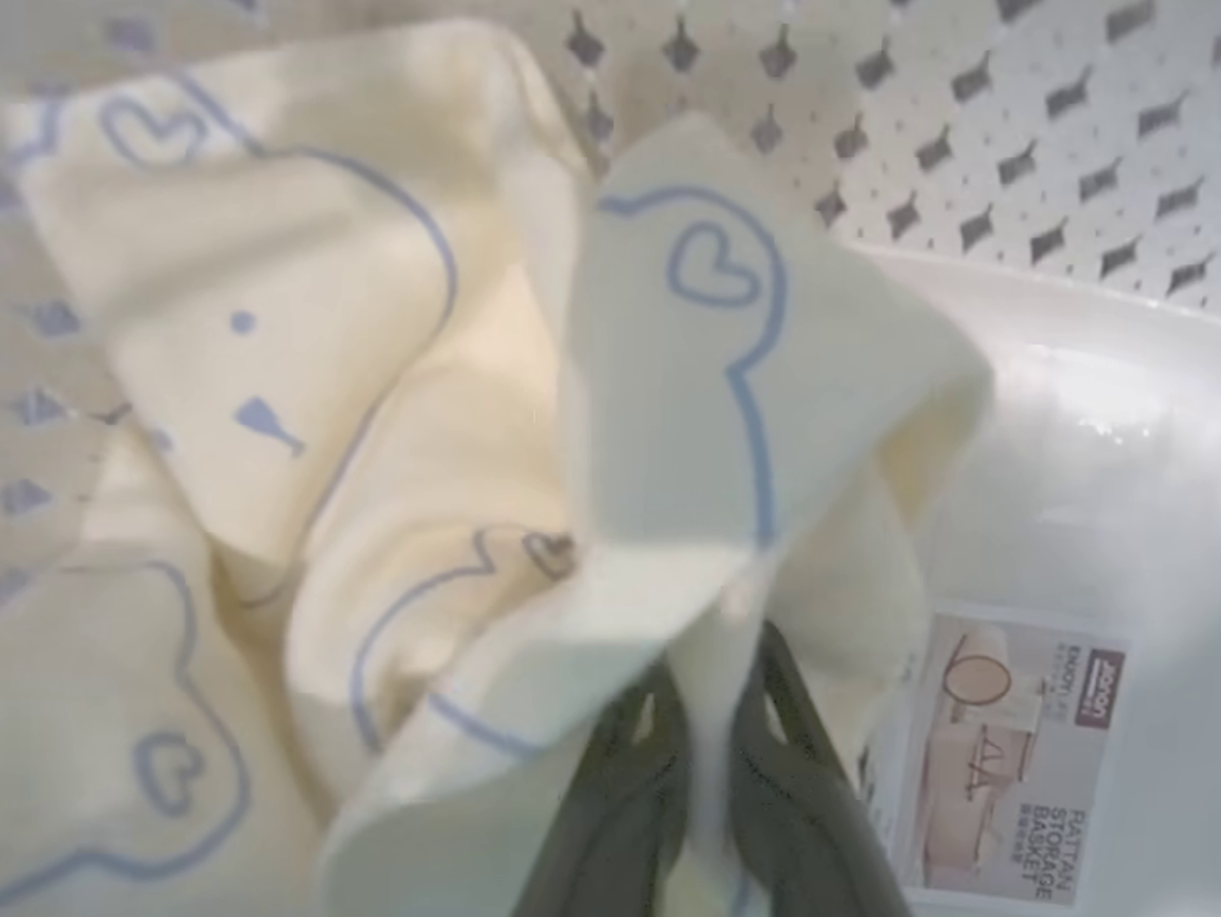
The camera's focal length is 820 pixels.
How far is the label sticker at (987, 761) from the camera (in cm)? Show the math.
Physical size ≈ 6.4 cm
Opposite edges: (956, 903), (1021, 611)
Size in pixels = √((1021 - 956)² + (903 - 611)²) = 299 px
Distance from the camera = focal length × physical size / size in pixels = 820 × 6.4 / 299 = 17.6 cm
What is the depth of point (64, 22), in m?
0.097
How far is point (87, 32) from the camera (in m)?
0.098
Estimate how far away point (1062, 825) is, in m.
0.172
